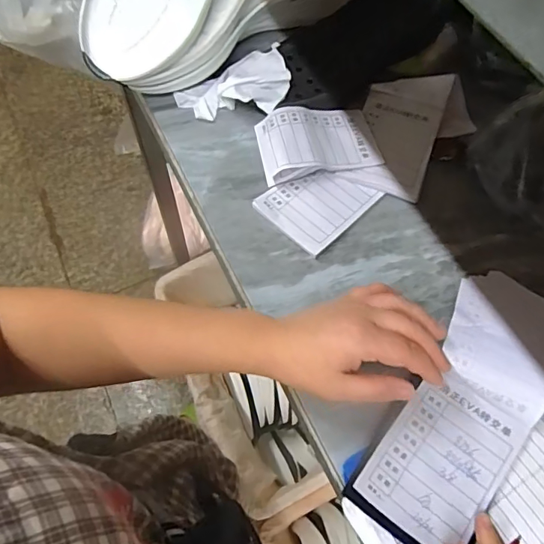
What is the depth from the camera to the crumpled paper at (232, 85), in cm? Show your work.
Opposite edges: (178, 107), (280, 53)
True span parallel to the image plane ≈ 12.7 cm
Span in the image = √((280 - 178)² + (107 - 53)²) = 115 px
Focal length ≈ 490 px
Distance from the camera = focal length × true span / span in the image = 490 × 12.7 / 115 = 54.1 cm
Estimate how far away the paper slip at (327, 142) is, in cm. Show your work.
Opposite edges: (259, 151), (369, 129)
True span parallel to the image plane ≈ 11.6 cm
Span in the image = √((369 - 259)² + (151 - 129)²) = 112 px
Distance from the camera = focal length × true span / span in the image = 490 × 11.6 / 112 = 50.8 cm
